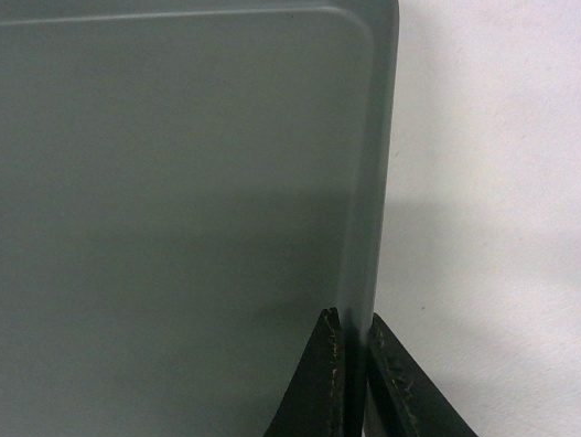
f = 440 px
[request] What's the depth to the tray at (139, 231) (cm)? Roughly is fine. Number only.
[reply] 13
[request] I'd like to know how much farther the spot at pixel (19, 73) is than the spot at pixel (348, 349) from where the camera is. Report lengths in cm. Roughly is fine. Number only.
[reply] 9
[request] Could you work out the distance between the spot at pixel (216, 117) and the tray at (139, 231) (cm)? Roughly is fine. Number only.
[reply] 5
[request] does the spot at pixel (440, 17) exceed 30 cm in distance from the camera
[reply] no
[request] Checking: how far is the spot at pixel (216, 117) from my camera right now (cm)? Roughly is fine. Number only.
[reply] 15
